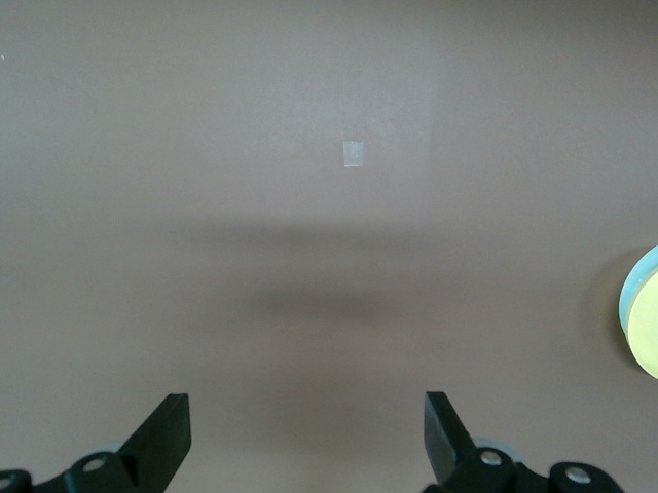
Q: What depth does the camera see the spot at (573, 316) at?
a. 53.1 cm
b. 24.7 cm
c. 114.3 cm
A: a
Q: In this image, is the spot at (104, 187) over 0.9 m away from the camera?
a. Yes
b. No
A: b
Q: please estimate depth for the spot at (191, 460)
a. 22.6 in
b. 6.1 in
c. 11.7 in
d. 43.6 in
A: a
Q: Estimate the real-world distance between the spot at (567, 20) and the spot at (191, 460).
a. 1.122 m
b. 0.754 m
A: b
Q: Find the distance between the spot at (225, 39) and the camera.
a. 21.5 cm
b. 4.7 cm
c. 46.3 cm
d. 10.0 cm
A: c
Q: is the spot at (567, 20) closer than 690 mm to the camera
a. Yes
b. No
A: a
